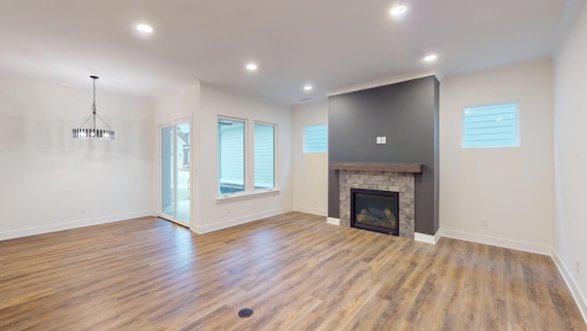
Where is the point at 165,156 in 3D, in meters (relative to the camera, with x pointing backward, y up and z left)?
(-6.02, 0.21, 3.04)

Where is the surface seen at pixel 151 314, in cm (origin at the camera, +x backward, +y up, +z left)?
(-236, -135, 130)

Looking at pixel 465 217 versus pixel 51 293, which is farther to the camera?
pixel 465 217

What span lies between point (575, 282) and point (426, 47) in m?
3.00

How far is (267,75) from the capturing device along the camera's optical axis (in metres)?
4.42

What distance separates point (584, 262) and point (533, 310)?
64 centimetres

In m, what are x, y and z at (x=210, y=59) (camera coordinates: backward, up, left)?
(-3.67, 1.55, 1.21)

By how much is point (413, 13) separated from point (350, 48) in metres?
0.92

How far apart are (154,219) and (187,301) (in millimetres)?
3981

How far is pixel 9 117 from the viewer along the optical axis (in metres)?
4.44

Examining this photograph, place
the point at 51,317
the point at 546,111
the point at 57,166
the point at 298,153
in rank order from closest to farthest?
the point at 51,317 → the point at 546,111 → the point at 57,166 → the point at 298,153

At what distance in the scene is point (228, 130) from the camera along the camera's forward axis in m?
5.68

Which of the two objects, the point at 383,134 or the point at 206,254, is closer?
the point at 206,254

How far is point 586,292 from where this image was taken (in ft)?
7.81

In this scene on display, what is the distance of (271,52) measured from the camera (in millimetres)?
3490

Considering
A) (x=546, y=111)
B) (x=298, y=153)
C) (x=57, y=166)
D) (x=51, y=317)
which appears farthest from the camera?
(x=298, y=153)

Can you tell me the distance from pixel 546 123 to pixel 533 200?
1135 millimetres

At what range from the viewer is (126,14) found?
2497 millimetres

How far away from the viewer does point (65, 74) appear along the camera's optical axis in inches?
167

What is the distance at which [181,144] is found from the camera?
220 inches

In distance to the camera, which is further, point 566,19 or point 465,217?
point 465,217

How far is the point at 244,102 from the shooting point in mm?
5700

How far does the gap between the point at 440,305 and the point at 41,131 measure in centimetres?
688
